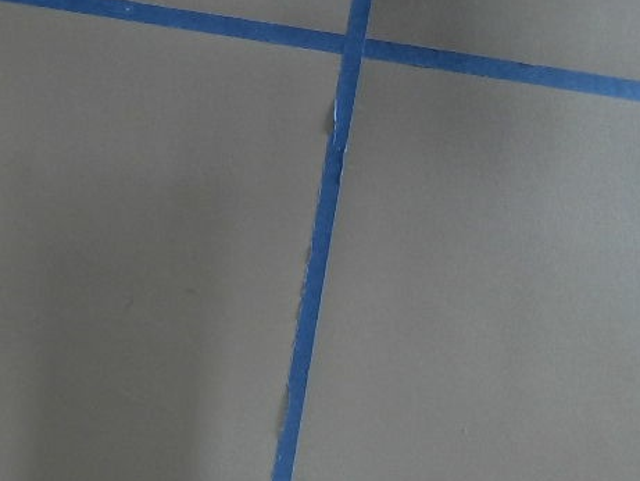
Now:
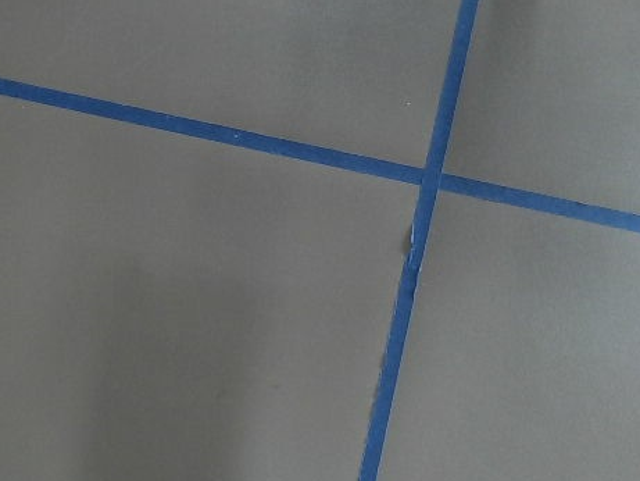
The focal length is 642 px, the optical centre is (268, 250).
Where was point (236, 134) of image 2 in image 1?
[128, 7]
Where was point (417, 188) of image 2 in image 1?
[338, 57]
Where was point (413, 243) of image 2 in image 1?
[336, 122]
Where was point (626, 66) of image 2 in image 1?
out of view
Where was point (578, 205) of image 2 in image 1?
[520, 66]
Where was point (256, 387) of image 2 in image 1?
[169, 293]
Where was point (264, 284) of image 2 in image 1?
[171, 178]
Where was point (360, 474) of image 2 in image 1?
[289, 380]
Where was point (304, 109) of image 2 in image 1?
out of view
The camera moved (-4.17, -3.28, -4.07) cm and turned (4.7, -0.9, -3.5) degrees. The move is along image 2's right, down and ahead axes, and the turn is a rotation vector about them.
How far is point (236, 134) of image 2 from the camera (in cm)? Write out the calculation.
In image 1: (128, 7)
Lens distortion: small
Without the rotation = (128, 7) rotated by (-4.7, 0.9, 3.5) degrees = (155, 59)
Shift in x = 155 - 236 = -81 px
Pixels from centre = 155 - 268 = -113 px
Depth = (focal length * move right - pixels from centre * move ahead) / shift = (642 * (-4.17) - (-113) * (-4.07)) / (-81) = (-2677.14 - 459.91) / (-81) = -3137.05 / (-81) = 38.7 cm
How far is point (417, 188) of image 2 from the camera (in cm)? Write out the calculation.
In image 1: (338, 57)
Lens distortion: small
Without the rotation = (338, 57) rotated by (-4.7, 0.9, 3.5) degrees = (357, 118)
Shift in y = 118 - 188 = -70 px
Pixels from centre = 118 - 250 = -132 px
Depth = (focal length * move down - pixels from centre * move ahead) / shift = (642 * (-3.28) - (-132) * (-4.07)) / (-70) = (-2105.76 - 537.24) / (-70) = -2643 / (-70) = 37.8 cm
